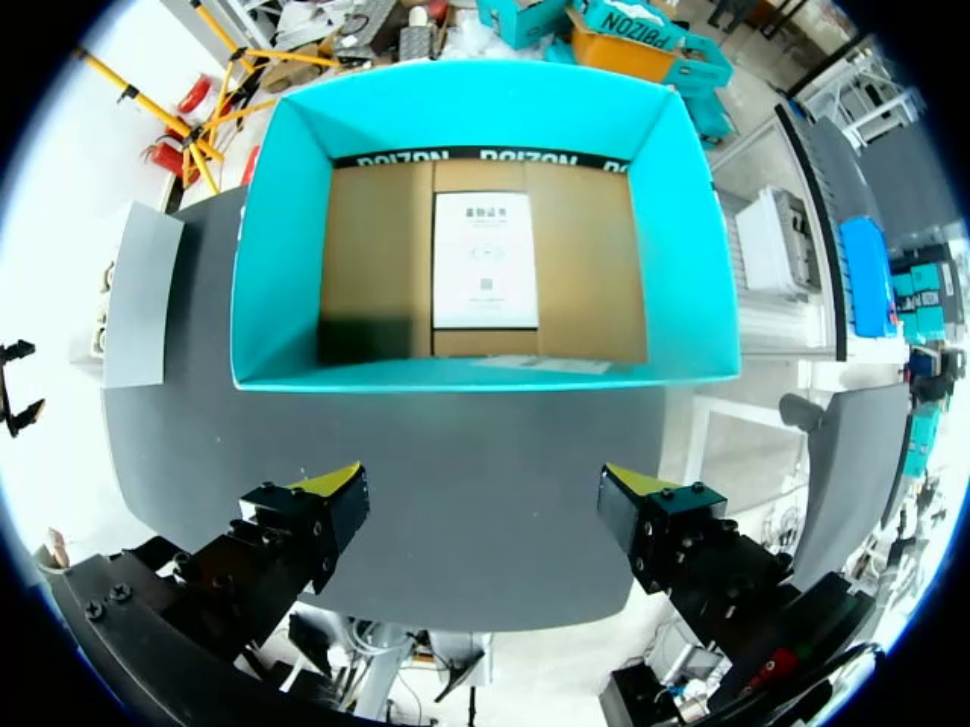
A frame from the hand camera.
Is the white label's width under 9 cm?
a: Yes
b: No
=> b
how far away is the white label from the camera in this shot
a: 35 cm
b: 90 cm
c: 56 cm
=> a
